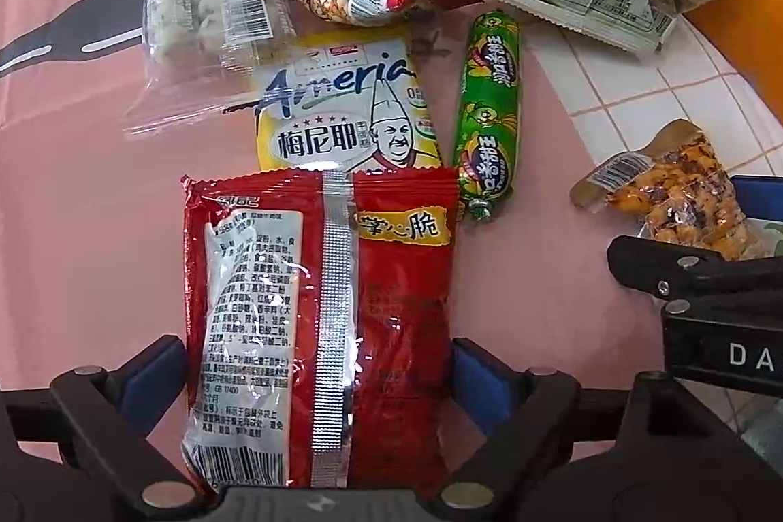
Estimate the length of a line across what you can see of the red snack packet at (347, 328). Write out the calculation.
Physical size ≈ 7.3 cm
Opposite edges: (187, 327), (448, 329)
Size in pixels = √((448 - 187)² + (329 - 327)²) = 261 px
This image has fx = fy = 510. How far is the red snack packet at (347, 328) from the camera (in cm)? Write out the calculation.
Depth = focal length · physical size / size in pixels = 510 · 7.3 / 261 = 14.3 cm
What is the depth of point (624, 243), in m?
0.154
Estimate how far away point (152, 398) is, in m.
0.113
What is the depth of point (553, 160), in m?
0.182
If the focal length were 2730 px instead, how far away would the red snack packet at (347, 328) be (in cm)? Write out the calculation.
Depth = focal length · physical size / size in pixels = 2730 · 7.3 / 261 = 76.4 cm
